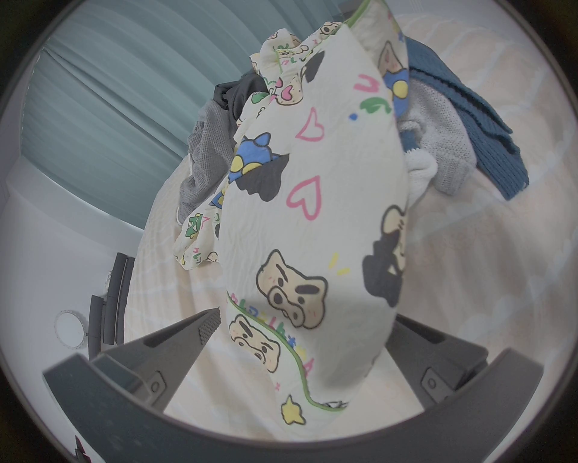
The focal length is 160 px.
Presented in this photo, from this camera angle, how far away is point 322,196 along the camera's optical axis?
72 millimetres

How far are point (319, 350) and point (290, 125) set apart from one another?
0.13 metres

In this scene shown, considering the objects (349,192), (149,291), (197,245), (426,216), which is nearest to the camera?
(349,192)

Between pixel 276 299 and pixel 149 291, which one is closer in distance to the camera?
pixel 276 299

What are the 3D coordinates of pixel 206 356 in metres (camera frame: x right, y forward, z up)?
(-0.099, 0.142, -0.150)

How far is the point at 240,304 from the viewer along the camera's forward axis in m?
0.10

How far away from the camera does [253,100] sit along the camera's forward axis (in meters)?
0.16

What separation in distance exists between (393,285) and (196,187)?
28.9 centimetres

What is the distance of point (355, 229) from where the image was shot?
0.06m

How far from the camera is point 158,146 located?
97.7 cm

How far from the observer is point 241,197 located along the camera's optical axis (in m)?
0.10

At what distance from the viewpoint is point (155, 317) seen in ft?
0.87

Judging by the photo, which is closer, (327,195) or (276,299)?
(327,195)

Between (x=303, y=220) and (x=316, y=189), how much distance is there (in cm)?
1.6

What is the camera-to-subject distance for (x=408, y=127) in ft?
0.24

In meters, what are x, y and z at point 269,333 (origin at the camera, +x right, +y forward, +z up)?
(-0.013, 0.096, -0.070)

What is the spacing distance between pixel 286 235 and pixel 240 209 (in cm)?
3.7

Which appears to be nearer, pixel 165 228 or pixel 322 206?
pixel 322 206

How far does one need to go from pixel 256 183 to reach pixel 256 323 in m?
0.10

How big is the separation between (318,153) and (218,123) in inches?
8.80

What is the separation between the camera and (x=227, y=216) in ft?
0.33

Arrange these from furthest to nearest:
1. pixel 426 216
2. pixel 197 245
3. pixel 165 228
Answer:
pixel 165 228, pixel 197 245, pixel 426 216

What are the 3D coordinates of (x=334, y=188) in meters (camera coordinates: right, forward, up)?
(0.021, 0.069, 0.020)
